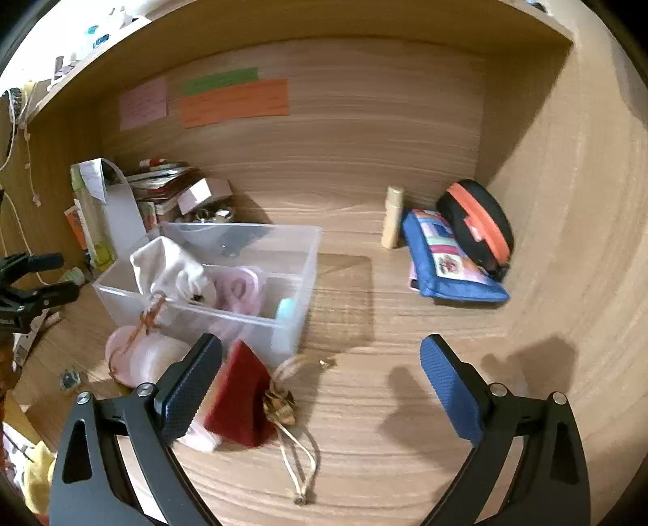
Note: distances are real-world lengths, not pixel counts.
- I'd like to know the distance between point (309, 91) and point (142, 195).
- It comes to 314 mm.
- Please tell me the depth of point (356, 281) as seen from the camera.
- About 341 mm.
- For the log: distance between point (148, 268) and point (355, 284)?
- It's about 260 mm.
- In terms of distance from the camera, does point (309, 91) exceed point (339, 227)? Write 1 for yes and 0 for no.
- 0
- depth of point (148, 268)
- Somewhere near 226 mm.
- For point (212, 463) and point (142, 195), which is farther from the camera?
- That would be point (142, 195).
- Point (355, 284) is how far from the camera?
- Roughly 335 mm from the viewpoint.
